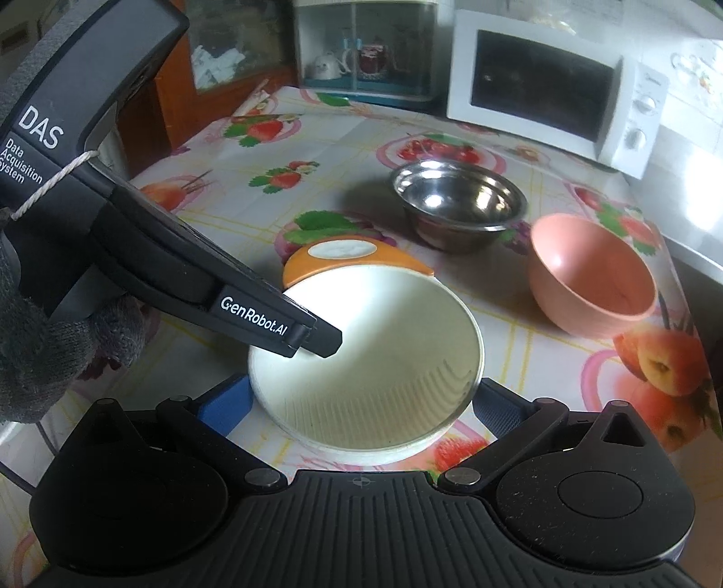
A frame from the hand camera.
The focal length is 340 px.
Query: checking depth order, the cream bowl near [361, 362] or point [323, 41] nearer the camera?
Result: The cream bowl near [361, 362]
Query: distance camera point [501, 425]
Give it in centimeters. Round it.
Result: 10 centimeters
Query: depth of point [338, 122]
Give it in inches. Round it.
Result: 21 inches
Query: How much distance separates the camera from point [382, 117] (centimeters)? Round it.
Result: 55 centimeters
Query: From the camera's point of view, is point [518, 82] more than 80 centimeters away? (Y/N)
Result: N
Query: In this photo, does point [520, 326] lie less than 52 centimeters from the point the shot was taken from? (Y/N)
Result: Y
